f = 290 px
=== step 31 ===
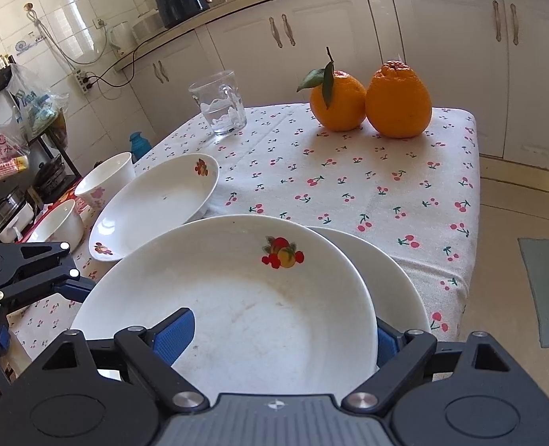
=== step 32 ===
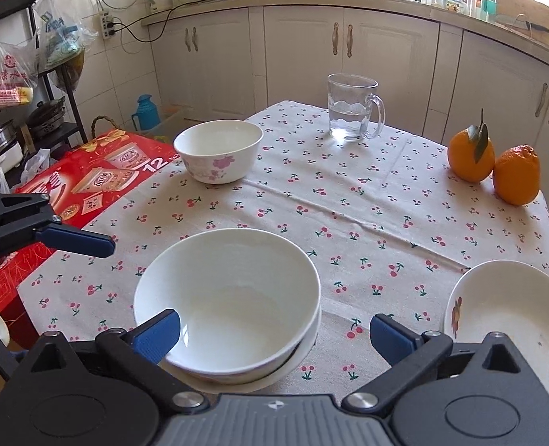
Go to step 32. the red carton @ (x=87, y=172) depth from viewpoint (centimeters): 48.7
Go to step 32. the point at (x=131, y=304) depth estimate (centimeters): 23.6
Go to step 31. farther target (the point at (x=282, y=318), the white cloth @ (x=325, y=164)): white cloth @ (x=325, y=164)
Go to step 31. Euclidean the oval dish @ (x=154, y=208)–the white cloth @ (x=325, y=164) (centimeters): 22.5
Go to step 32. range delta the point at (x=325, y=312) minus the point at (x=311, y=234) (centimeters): -6.9
